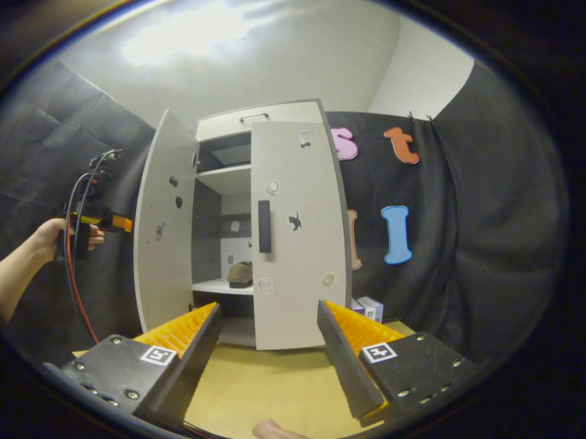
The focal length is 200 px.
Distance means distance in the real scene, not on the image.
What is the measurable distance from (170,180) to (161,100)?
1.849m

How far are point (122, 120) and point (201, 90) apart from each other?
1.215 meters

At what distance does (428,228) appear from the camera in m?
0.875

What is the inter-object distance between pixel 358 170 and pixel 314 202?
52.0cm

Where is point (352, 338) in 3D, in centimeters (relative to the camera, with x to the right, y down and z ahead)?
(3.9, 8.1, 9.6)

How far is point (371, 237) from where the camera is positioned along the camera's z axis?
893mm

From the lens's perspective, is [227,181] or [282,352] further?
[227,181]

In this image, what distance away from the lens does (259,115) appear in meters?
0.665

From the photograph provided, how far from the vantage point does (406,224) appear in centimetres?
89.2

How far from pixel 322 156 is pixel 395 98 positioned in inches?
66.62

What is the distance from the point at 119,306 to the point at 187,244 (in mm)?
522

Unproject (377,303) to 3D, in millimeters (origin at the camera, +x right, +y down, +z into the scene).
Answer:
(301, 321, 573)

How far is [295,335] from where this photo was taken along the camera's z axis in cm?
48.4

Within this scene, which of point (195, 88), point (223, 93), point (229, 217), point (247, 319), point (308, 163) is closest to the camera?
point (308, 163)

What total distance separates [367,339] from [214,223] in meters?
0.852

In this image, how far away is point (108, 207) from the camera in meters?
0.581

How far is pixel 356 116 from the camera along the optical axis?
39.91 inches

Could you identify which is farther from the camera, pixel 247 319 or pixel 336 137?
pixel 336 137

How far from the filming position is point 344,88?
1.819 metres

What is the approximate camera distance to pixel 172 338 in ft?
0.255

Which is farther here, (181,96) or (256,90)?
(256,90)

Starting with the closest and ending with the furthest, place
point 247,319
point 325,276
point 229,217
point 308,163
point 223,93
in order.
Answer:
point 325,276 < point 308,163 < point 247,319 < point 229,217 < point 223,93

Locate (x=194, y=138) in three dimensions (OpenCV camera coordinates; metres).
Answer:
(-0.382, -0.374, 0.648)
